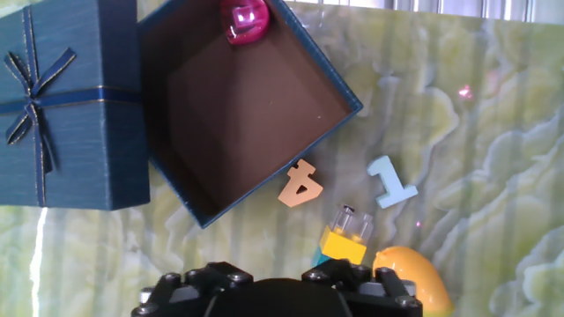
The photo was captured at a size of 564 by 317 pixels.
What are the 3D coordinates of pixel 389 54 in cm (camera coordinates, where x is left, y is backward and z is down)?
(-9.1, -34.6, -8.8)

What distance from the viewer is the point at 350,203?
35.0 cm

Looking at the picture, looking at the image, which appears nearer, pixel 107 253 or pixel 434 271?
pixel 434 271

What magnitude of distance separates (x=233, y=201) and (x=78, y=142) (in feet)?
0.437

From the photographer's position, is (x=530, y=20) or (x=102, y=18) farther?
(x=530, y=20)

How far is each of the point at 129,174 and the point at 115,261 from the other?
129mm

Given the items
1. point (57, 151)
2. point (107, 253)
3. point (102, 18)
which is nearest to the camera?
point (102, 18)

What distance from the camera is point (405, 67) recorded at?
0.346 metres

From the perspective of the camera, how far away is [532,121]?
345mm

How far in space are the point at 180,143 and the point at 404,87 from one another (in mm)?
203

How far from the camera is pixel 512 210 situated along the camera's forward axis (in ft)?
1.137

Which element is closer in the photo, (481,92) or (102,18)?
(102,18)

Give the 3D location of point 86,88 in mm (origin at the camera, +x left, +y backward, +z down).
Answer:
(131, -264, -44)

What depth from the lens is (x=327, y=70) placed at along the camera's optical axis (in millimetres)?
284

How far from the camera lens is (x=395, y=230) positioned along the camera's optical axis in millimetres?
349

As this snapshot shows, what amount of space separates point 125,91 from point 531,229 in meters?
0.348

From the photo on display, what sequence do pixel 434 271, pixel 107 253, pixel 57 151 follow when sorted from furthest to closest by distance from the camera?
1. pixel 107 253
2. pixel 434 271
3. pixel 57 151

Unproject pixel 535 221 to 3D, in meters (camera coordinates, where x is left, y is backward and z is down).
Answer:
(-0.217, -0.346, 0.058)

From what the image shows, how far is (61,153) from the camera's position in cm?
28.0

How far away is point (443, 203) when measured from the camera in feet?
1.140

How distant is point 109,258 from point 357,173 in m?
0.233

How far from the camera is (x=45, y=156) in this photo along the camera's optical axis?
0.947 ft

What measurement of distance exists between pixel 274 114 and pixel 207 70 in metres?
0.071
